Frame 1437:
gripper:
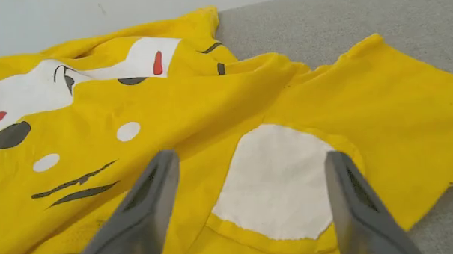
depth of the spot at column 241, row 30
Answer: The depth is 361 mm.
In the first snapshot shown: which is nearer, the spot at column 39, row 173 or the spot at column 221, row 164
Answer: That's the spot at column 221, row 164.
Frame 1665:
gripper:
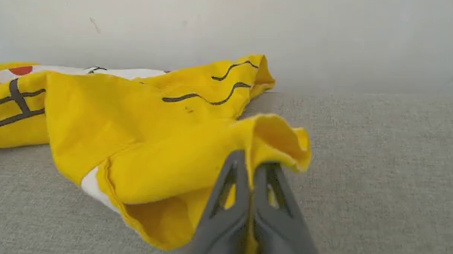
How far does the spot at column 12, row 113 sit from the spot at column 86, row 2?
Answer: Somewhere around 161 mm.
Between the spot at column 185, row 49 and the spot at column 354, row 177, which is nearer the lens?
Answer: The spot at column 354, row 177 is closer to the camera.
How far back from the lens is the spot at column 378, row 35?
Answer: 350 mm.
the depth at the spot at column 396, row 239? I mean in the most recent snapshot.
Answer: The camera is 188 mm from the spot at column 396, row 239.
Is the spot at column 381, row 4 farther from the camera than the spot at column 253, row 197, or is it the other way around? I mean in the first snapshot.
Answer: The spot at column 381, row 4.
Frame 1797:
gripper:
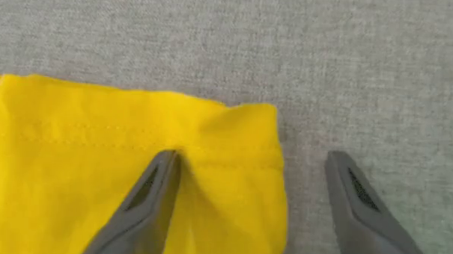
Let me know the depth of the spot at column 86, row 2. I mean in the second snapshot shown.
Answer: I'd say 393 mm.
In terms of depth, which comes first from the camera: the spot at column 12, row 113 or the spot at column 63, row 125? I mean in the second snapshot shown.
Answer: The closer one is the spot at column 63, row 125.
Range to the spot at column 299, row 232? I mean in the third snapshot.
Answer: That's 94 mm.
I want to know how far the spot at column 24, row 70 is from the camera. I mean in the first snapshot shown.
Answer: The spot at column 24, row 70 sits about 365 mm away.
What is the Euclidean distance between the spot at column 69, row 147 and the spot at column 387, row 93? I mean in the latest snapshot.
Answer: Roughly 95 mm.
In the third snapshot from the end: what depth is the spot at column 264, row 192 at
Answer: Around 193 mm.
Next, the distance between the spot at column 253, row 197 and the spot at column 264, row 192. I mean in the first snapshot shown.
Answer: 6 mm
